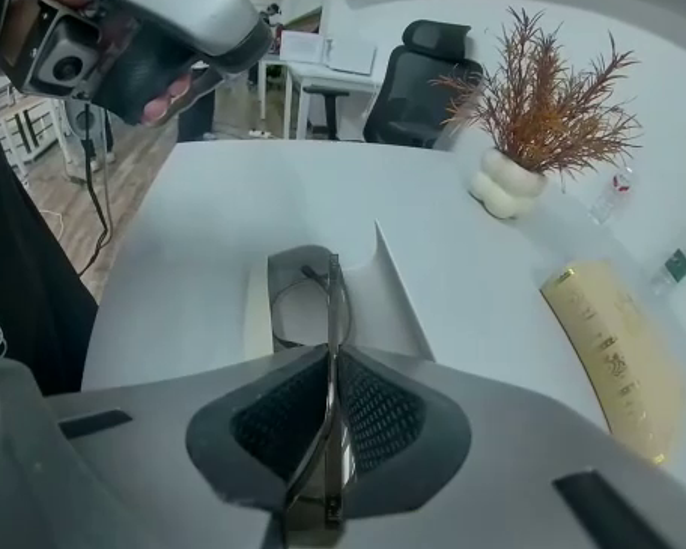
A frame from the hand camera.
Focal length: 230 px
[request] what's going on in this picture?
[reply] a gripper is holding a pair of glasses over an open case on a white table, with a potted plant, a yellowish box and an office chair further off.
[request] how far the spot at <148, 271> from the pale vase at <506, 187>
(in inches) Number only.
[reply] 16
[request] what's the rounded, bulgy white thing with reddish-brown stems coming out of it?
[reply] it's a vase with a dried-looking plant in it.
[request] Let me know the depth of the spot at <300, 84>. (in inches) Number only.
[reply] 41
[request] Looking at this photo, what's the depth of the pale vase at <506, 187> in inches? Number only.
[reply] 10
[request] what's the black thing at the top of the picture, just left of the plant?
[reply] that's an office chair.
